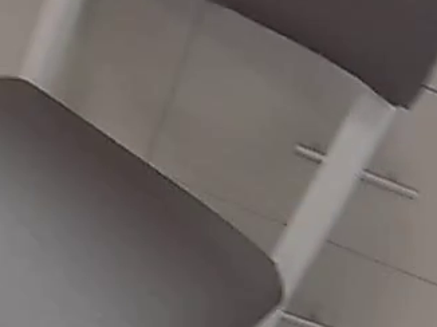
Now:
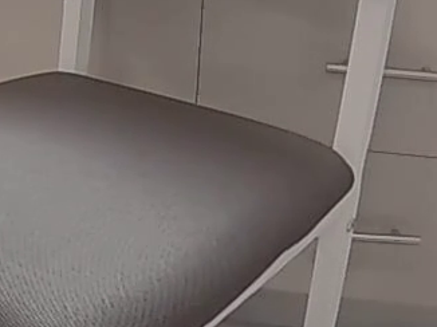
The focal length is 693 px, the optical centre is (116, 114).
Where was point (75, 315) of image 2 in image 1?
out of view
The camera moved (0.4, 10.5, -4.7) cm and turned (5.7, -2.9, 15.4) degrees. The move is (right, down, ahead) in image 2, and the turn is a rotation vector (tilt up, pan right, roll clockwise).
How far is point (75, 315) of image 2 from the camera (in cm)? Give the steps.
Match in image 1: out of view, so can't triangulate
Depth ≈ 35.5 cm
